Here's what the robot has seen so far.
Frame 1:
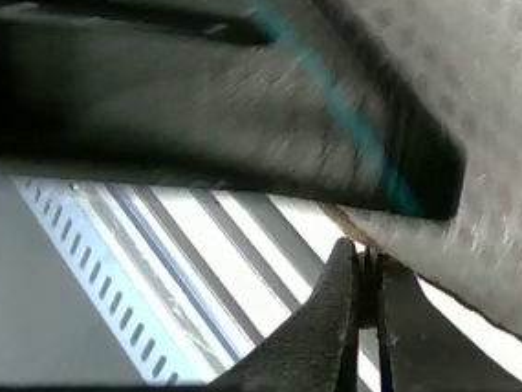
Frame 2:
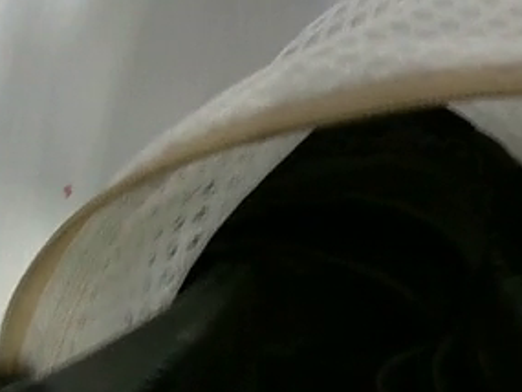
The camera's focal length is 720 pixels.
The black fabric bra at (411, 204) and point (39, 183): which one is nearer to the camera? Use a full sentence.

Out of the black fabric bra at (411, 204) and point (39, 183), closest to the camera is the black fabric bra at (411, 204).

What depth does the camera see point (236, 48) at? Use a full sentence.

Point (236, 48) has a depth from the camera of 19.6 cm.

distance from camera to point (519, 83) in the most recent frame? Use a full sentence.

Point (519, 83) in the most recent frame lies at roughly 11.1 cm from the camera.

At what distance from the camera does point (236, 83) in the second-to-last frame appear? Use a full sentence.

In camera coordinates, point (236, 83) in the second-to-last frame has a depth of 9.8 cm.

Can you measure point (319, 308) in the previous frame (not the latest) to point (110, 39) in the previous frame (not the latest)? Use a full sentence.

As the crow flies, point (319, 308) in the previous frame (not the latest) to point (110, 39) in the previous frame (not the latest) is 4.8 cm.

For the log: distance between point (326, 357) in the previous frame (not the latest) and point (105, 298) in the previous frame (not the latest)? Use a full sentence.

From point (326, 357) in the previous frame (not the latest) to point (105, 298) in the previous frame (not the latest) it is 34.1 cm.

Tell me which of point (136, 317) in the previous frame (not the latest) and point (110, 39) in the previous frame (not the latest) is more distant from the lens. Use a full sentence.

Between point (110, 39) in the previous frame (not the latest) and point (136, 317) in the previous frame (not the latest), the one that lies farther from the camera is point (136, 317) in the previous frame (not the latest).

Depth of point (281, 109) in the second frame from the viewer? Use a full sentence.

Point (281, 109) in the second frame appears at a camera distance of 11.3 cm.

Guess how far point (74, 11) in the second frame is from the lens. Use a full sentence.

Point (74, 11) in the second frame is at a depth of 20.2 cm.

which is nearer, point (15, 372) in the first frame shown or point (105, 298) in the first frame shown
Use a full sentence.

Checking point (15, 372) in the first frame shown against point (105, 298) in the first frame shown, the one with less depth is point (105, 298) in the first frame shown.

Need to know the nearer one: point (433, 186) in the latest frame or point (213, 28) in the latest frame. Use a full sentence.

Between point (433, 186) in the latest frame and point (213, 28) in the latest frame, the one closer to the camera is point (433, 186) in the latest frame.

